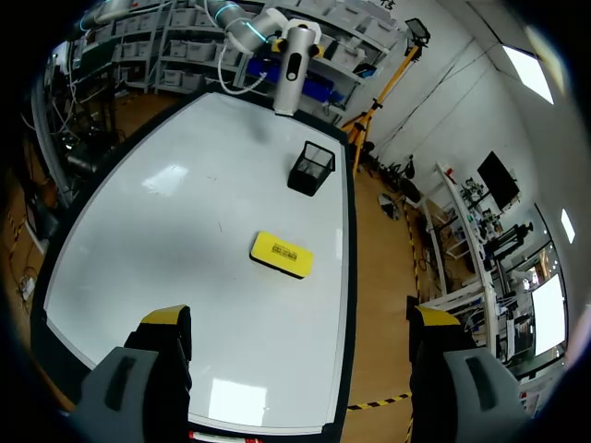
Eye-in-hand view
The real width of the cup near [311, 169] is roughly eight centimetres.
Of the cup near [311, 169] and the eraser near [281, 255], the one nearer the lens is the eraser.
